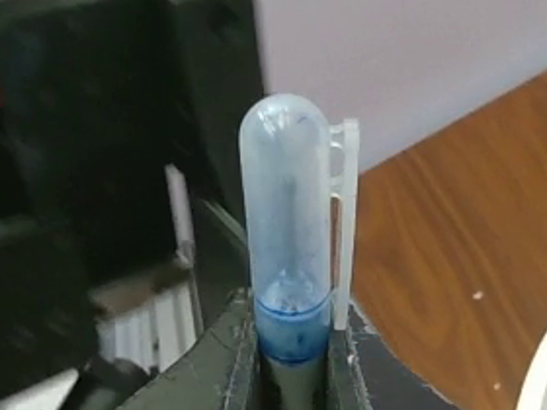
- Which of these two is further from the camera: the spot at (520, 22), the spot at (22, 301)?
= spot at (520, 22)
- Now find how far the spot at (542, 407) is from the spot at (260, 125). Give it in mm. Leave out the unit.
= 292
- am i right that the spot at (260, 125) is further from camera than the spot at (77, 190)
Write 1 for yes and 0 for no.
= 0
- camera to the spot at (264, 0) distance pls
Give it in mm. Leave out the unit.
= 713
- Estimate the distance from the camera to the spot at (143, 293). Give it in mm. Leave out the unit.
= 213
